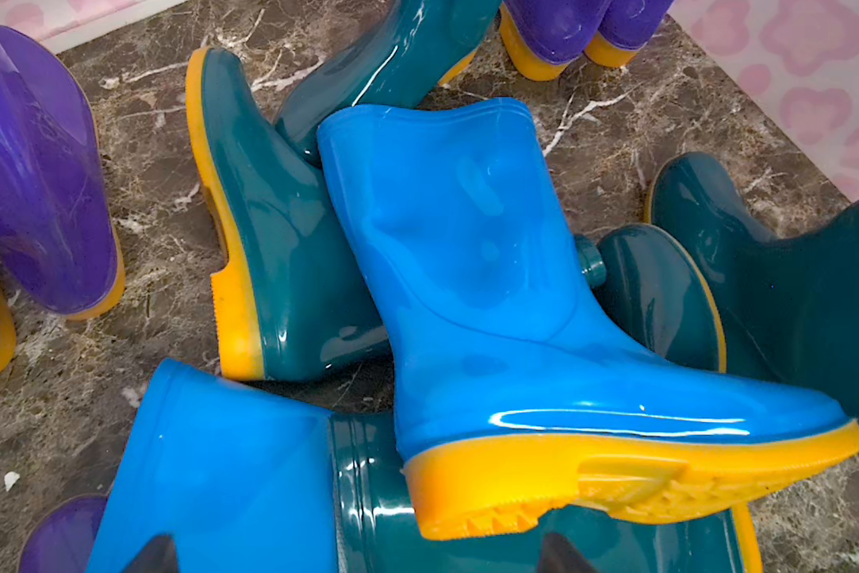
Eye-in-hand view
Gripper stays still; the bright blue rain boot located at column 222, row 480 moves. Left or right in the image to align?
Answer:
right
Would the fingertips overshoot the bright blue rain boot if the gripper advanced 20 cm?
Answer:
yes
